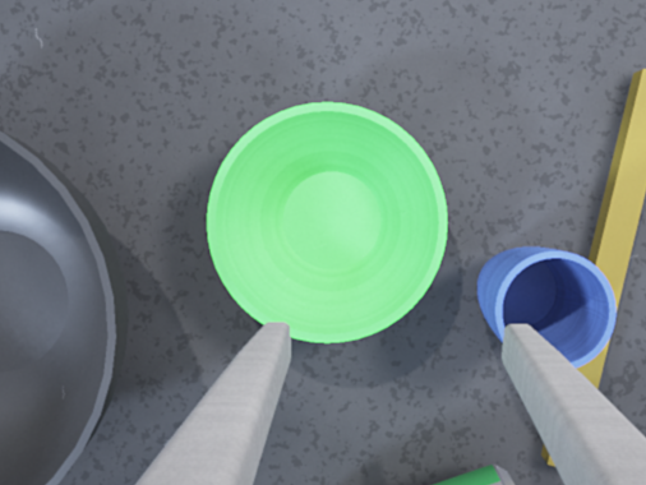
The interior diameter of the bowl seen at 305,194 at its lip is 0.094 m.
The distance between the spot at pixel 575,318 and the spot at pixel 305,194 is 0.132 m.
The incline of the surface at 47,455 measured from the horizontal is 59°.
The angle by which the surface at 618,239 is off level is 0°.
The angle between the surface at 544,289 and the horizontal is 0°.
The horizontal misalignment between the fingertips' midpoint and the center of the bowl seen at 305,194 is 0.044 m.
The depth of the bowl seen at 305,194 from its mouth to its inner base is 0.026 m.
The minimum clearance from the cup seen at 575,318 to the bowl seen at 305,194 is 0.021 m.
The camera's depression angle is 83°.
